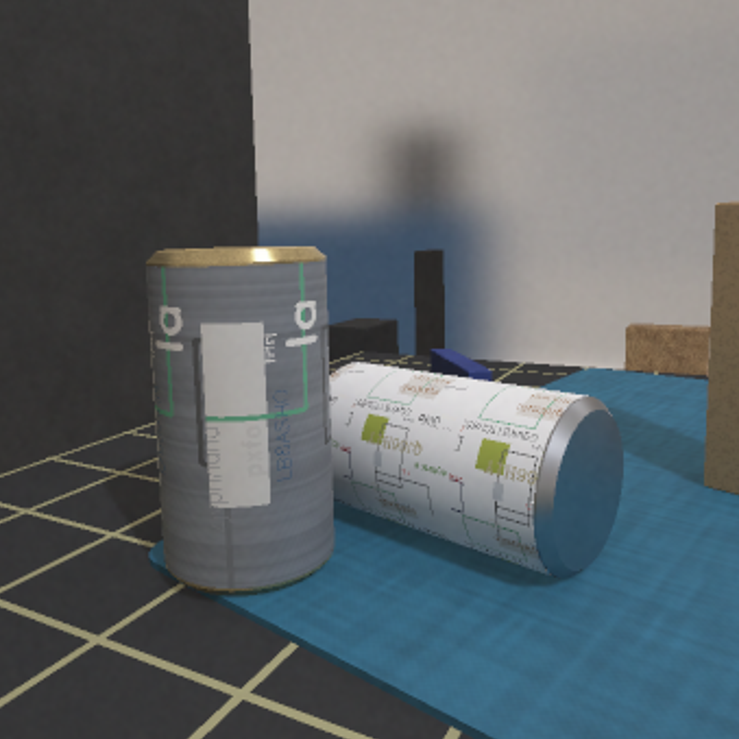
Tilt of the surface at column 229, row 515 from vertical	0°
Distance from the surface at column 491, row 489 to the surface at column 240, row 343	99 millimetres
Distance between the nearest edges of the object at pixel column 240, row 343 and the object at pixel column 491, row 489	5 millimetres
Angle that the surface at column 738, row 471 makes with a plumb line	0°
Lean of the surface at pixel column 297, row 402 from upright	0°
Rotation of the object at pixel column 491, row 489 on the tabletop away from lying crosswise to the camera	42°
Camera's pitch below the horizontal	11°
